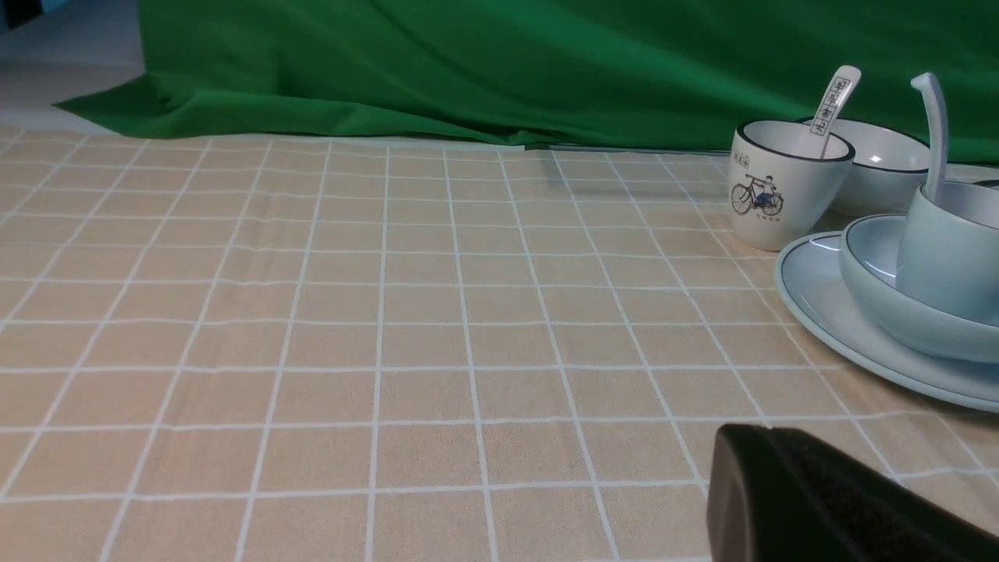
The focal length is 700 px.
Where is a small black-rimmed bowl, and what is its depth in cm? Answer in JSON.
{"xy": [886, 174], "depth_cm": 49.8}
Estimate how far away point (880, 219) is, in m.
0.437
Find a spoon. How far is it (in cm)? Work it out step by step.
Pixel: (924, 83)
Opposite edges: (925, 73), (940, 183)
Size in pixels = sqrt((940 - 925)^2 + (183 - 73)^2) = 111 px
Physical size ≈ 5.9 cm
Depth = focal length * physical size / size in pixels = 700 * 5.9 / 111 = 37.2 cm
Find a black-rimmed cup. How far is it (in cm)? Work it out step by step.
Pixel: (785, 184)
Opposite edges: (760, 248), (802, 123)
Size in pixels = sqrt((802 - 760)^2 + (248 - 123)^2) = 132 px
Physical size ≈ 9.4 cm
Depth = focal length * physical size / size in pixels = 700 * 9.4 / 132 = 49.8 cm
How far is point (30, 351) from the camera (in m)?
0.340
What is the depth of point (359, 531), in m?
0.272
